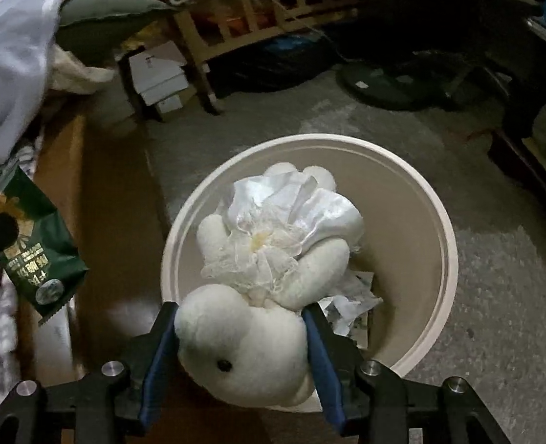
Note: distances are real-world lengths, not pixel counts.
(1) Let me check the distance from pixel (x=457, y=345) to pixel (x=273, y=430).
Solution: 39.2 cm
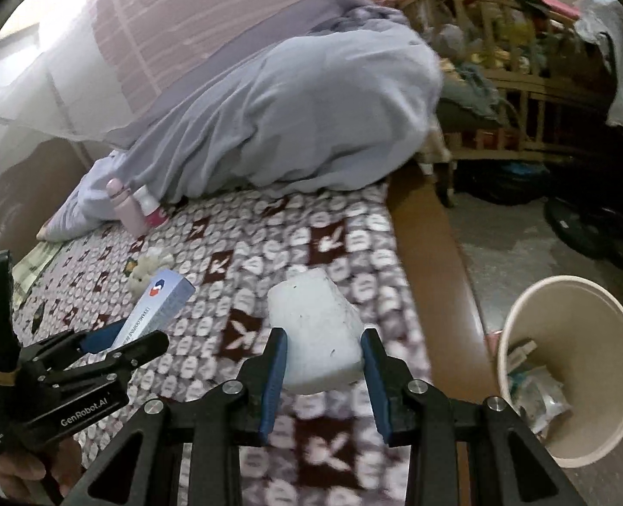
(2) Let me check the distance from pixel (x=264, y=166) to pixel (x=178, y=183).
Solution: 23.9 cm
